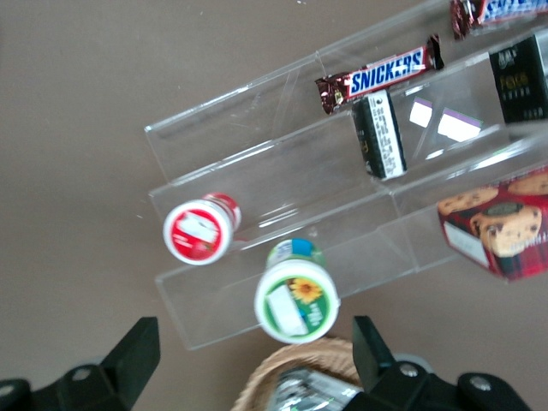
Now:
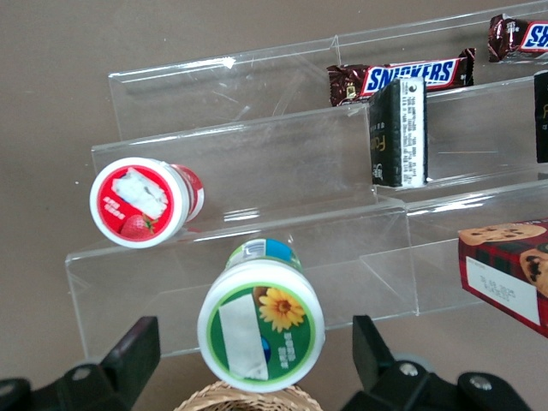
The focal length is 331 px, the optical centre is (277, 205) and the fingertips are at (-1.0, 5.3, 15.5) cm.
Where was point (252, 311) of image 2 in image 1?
[288, 294]
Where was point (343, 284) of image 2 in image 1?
[356, 259]
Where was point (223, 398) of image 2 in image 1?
[287, 359]
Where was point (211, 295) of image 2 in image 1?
[260, 289]
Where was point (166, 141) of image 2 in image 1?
[202, 177]
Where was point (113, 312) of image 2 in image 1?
[196, 310]
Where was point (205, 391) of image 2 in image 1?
[273, 356]
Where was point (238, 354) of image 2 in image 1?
[285, 322]
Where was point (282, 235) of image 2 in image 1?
[304, 231]
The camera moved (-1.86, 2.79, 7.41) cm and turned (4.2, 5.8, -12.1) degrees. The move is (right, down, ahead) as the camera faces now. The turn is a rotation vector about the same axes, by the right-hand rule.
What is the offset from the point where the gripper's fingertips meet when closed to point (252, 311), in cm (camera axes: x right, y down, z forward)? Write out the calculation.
Match in image 1: (288, 294)
Lens distortion: small
Without the rotation = (288, 294) rotated by (-4.2, -5.8, 12.1) degrees = (232, 318)
Parallax in x = 232 − 252 = -20 px
Pixels from centre = 232 − 277 = -45 px
Depth = (focal length × move right − pixels from centre × move ahead) ÷ parallax = (331 × (-1.86) − (-45) × 7.41) ÷ (-20) = (-615.66 − (-333.45)) ÷ (-20) = -282.21 ÷ (-20) = 14.1 cm
Right of the camera = (x − centre x) × depth ÷ focal length = (252 − 277) × 14.1 ÷ 331 = -1.1 cm
Down from the camera = (y − centre y) × depth ÷ focal length = (311 − 205) × 14.1 ÷ 331 = 4.5 cm
From the fingertips = (right, down, depth) − fingertips = (-1.1, 4.5, 14.1) − (-1.0, 5.3, 15.5) = (-0.1, -0.8, -1.4) cm
Between the fingers? yes
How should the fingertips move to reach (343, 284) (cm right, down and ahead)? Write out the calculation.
Match in image 1: (356, 259)
Lens distortion: small
Without the rotation = (356, 259) rotated by (-4.2, -5.8, 12.1) degrees = (307, 295)
Parallax in x = 307 − 343 = -36 px
Pixels from centre = 307 − 277 = 30 px
Depth = (focal length × move right − pixels from centre × move ahead) ÷ parallax = (331 × (-1.86) − 30 × 7.41) ÷ (-36) = (-615.66 − 222.3) ÷ (-36) = -837.96 ÷ (-36) = 23.3 cm
Right of the camera = (x − centre x) × depth ÷ focal length = (343 − 277) × 23.3 ÷ 331 = 4.6 cm
Down from the camera = (y − centre y) × depth ÷ focal length = (284 − 205) × 23.3 ÷ 331 = 5.6 cm
From the fingertips = (right, down, depth) − fingertips = (4.6, 5.6, 23.3) − (-1.0, 5.3, 15.5) = (5.6, 0.3, 7.8) cm
Between the fingers? no
